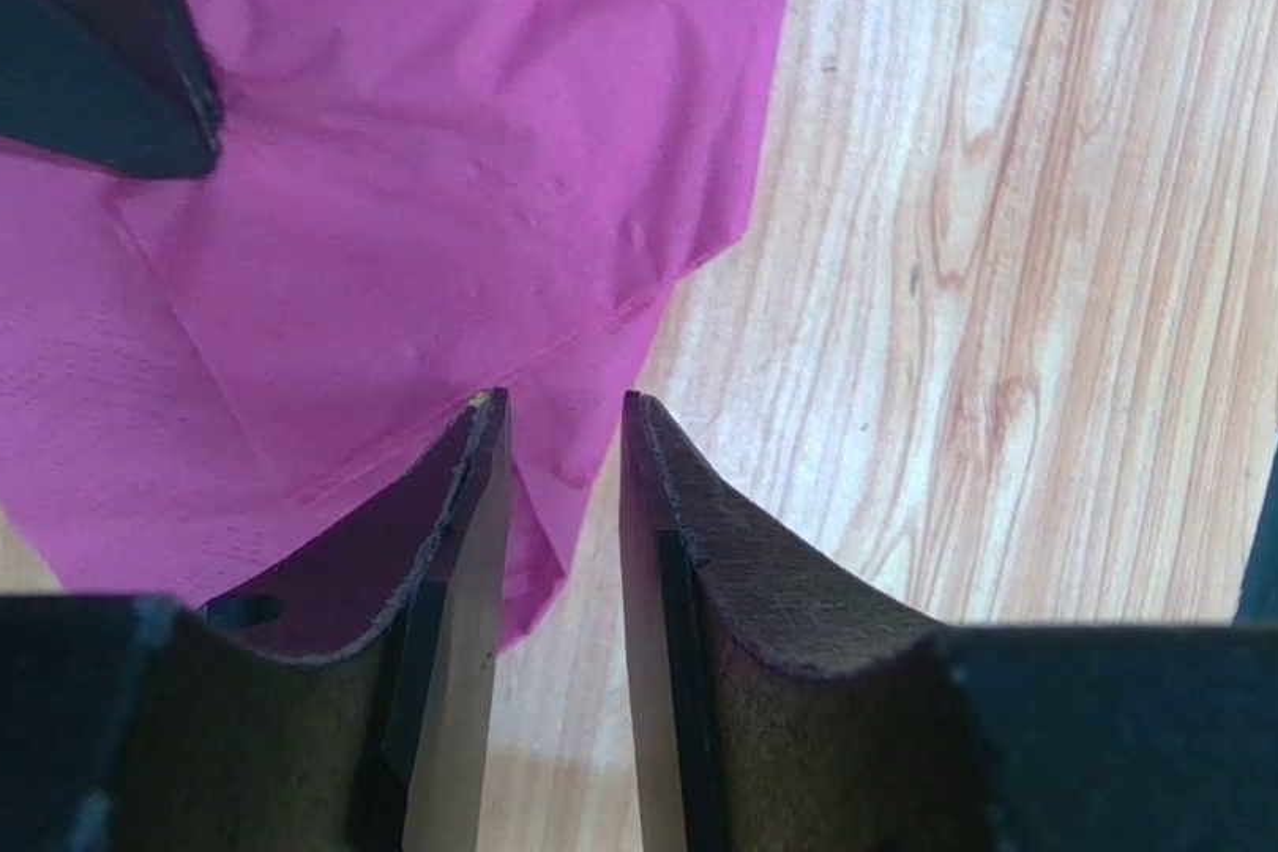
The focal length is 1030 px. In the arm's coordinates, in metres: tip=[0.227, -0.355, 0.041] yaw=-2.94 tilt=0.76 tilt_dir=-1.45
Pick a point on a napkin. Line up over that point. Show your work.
Napkin: pixel (425, 166)
Going straight down, the gripper lands at: (554, 382)
Gap right in the image: about -0.022 m
Gap up in the image: about 0.037 m
Image right, in the arm's axes = (cos(yaw), sin(yaw)) = (cos(-2.94), sin(-2.94)) = (-0.980, -0.200)
Image up, in the arm's axes = (-sin(yaw), cos(yaw)) = (0.200, -0.980)
Move = gap right * image right + gap up * image up = -0.022 * (-0.980, -0.200) + 0.037 * (0.200, -0.980) = (0.029, -0.032) m
Goal = tip + move = (0.227, -0.355) + (0.029, -0.032) = (0.256, -0.387) m
Distance to move = sqrt(0.029^2 + (-0.032)^2) = 0.043 m
Lined up already (within 0.02 m)? 0.043 >= 0.02, so no
